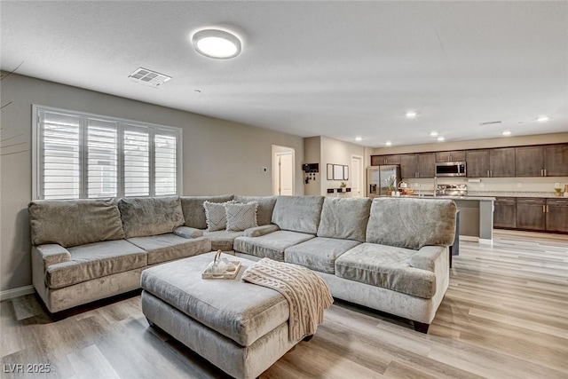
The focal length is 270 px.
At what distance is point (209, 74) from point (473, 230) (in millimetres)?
5509

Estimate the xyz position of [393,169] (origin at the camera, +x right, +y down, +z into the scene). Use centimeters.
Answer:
(341, -63, 830)

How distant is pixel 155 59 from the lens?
8.54 feet

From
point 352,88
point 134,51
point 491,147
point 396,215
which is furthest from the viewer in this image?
point 491,147

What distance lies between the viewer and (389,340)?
2.01m

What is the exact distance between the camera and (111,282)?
2604 mm

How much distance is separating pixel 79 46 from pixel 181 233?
88.0 inches

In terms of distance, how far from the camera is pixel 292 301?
5.63ft

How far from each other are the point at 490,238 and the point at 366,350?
14.9ft

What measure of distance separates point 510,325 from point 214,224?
135 inches

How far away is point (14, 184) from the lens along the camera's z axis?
2.88 metres

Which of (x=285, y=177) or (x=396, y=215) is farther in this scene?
(x=285, y=177)

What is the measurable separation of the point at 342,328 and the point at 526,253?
4.15m

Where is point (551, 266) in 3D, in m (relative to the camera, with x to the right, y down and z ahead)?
(3.70, 1.07, 3.70)

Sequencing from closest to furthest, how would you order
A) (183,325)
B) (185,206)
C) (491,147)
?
(183,325)
(185,206)
(491,147)

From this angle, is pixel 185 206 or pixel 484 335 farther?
pixel 185 206

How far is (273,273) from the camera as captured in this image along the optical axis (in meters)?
1.92

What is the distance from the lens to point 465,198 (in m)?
5.25

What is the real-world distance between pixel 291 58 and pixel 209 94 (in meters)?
1.52

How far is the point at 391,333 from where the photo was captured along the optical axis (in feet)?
6.89

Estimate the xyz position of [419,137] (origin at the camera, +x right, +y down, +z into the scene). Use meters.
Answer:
(3.50, -1.35, 6.90)

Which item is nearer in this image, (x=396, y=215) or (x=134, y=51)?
(x=134, y=51)

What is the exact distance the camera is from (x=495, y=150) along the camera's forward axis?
695cm
